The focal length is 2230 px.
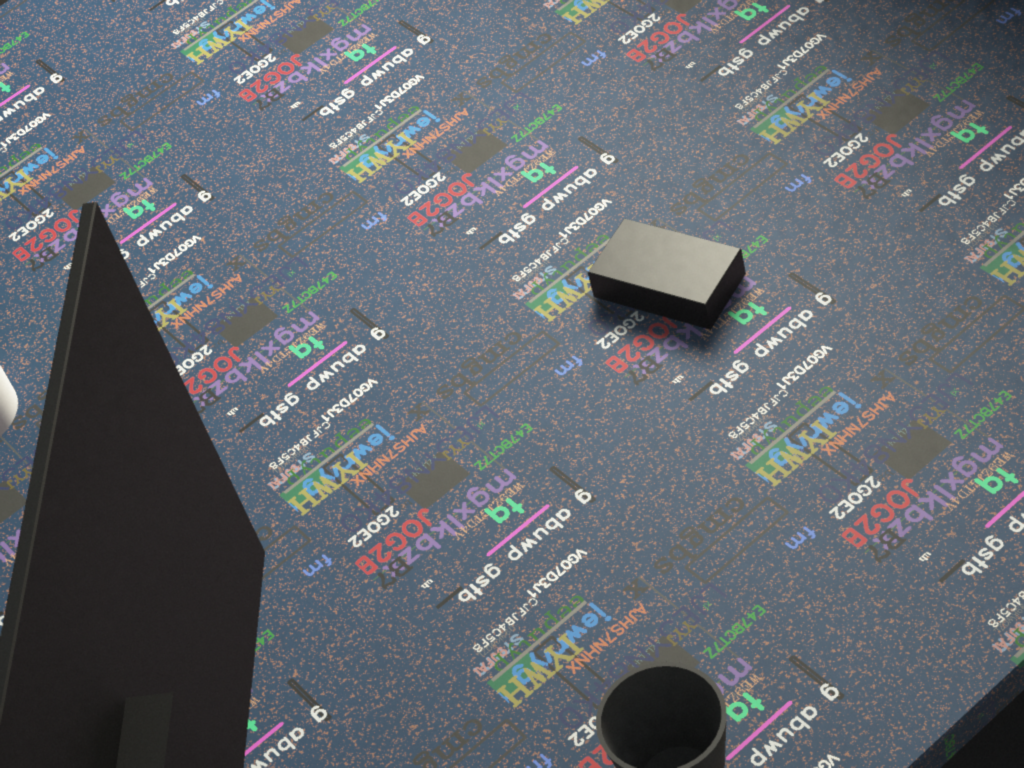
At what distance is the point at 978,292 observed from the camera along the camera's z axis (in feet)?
5.118

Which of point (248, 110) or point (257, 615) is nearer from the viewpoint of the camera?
point (257, 615)

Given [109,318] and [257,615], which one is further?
[257,615]

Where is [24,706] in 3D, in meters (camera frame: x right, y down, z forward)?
(-0.219, 0.145, 1.002)

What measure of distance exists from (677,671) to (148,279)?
2.036ft

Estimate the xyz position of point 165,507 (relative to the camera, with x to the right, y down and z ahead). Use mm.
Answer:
(-192, 68, 1234)

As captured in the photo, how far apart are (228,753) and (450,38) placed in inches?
30.10

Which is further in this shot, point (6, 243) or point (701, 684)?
point (6, 243)

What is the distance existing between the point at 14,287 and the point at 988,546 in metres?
0.798

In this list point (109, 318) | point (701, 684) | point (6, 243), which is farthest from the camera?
point (6, 243)

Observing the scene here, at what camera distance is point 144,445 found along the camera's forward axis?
1212 mm

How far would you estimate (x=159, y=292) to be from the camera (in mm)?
1728

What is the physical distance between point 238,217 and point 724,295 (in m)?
0.413

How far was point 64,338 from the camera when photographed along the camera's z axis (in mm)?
1121

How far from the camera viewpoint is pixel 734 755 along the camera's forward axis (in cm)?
135.9

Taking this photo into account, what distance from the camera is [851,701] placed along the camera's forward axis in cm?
136.7

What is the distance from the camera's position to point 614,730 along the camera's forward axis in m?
1.324

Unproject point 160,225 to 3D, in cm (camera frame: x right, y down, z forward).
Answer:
(-28.0, -12.6, 177.8)

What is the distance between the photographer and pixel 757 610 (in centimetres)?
142.5

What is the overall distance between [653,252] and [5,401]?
19.40 inches

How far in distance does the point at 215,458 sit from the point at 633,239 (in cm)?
41.7

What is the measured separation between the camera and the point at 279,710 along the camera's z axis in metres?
1.449

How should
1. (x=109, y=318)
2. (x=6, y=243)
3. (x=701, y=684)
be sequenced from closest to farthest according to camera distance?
(x=109, y=318)
(x=701, y=684)
(x=6, y=243)
